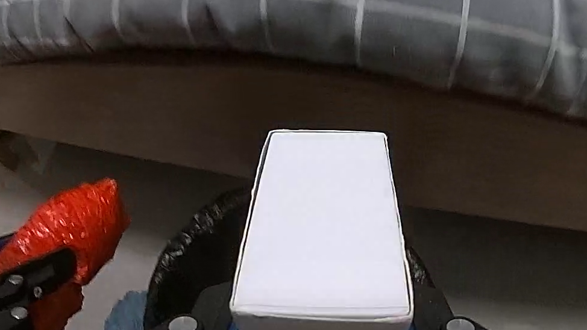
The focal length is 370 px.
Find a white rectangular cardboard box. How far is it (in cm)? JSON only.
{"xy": [321, 307], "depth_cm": 7.5}
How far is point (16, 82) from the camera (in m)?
0.307
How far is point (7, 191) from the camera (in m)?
0.702
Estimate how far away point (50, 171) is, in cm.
71.5
